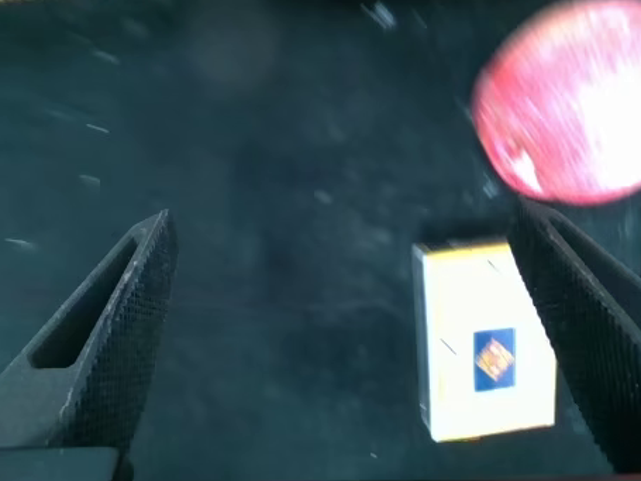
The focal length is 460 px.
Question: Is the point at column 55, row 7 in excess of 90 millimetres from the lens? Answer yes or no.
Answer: Yes.

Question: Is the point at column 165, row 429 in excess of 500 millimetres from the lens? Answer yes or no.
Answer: No.

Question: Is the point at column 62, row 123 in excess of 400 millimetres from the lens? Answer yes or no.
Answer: No.

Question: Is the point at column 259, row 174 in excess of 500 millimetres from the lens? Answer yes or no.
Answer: No.

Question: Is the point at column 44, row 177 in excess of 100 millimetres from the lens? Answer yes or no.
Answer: Yes.

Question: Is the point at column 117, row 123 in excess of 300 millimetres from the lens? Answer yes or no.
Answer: No.

